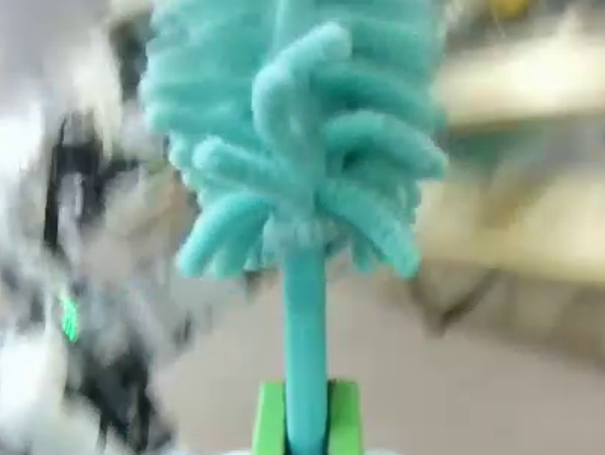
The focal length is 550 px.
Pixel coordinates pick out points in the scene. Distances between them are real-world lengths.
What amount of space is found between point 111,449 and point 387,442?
0.577 m

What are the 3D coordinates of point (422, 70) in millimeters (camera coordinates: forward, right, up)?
(109, 25, 33)

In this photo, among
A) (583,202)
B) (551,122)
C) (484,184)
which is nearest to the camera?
(551,122)

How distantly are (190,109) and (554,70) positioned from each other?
550 millimetres

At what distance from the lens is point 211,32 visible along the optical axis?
0.358 feet

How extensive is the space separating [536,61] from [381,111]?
1.960 ft

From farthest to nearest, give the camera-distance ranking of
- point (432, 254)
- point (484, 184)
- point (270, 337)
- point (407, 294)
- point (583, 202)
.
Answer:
1. point (270, 337)
2. point (407, 294)
3. point (484, 184)
4. point (432, 254)
5. point (583, 202)

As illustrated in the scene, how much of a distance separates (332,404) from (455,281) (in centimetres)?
85.8

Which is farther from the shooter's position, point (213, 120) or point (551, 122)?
point (551, 122)

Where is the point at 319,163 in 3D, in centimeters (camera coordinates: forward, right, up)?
(10.8, 0.3, 1.3)

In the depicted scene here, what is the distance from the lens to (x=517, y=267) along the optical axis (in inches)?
23.37

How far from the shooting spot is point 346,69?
0.105 metres

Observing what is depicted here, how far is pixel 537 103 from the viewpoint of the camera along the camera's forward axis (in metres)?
0.481

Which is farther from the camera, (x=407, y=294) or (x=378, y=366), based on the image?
(x=407, y=294)

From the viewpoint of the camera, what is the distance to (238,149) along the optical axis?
0.351 feet

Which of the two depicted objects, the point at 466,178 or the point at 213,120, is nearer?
the point at 213,120

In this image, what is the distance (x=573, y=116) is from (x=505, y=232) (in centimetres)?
26.5

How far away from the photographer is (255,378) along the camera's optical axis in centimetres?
98.9

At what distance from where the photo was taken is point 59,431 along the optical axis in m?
0.863

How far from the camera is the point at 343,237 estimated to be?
118 mm

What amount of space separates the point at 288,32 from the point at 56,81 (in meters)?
6.175

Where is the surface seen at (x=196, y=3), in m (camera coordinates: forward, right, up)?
(0.111, -0.023, 0.049)

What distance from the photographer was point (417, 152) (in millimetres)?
110
